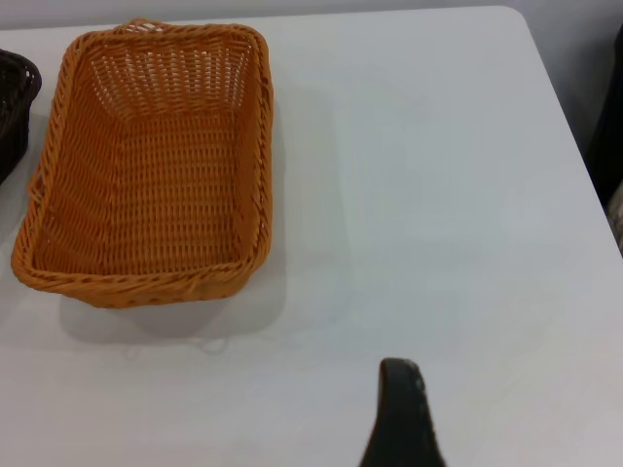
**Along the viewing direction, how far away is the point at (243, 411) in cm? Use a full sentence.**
Seen from the camera, the point at (243, 411) lies at a depth of 45.0 centimeters.

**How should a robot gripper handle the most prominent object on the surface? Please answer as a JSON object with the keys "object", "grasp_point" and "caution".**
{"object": "brown woven basket", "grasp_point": "the rim on the right-hand side, which is clear of other objects", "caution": "Grip the rim gently to avoid deforming the weave, and keep the basket level while lifting it."}

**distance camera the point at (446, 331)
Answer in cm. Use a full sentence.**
The camera is separated from the point at (446, 331) by 48.2 centimeters.

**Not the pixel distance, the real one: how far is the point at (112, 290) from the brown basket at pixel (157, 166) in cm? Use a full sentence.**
The 3D distance between the point at (112, 290) and the brown basket at pixel (157, 166) comes to 18.8 centimeters.

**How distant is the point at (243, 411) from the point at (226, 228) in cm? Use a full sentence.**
The distance separating the point at (226, 228) and the point at (243, 411) is roughly 16.5 centimeters.

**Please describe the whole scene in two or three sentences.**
A white, slightly glossy surface fills most of the view and is largely bare. An empty brown woven basket stands towards the upper left, with a dark object partly visible beside it at the left edge. A black gripper finger extends into view from the bottom, and dark shapes appear beyond the surface on the right.

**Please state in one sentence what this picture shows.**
The picture shows an empty brown woven basket resting on a white surface, with part of a dark object at the left edge and a black gripper finger at the bottom.

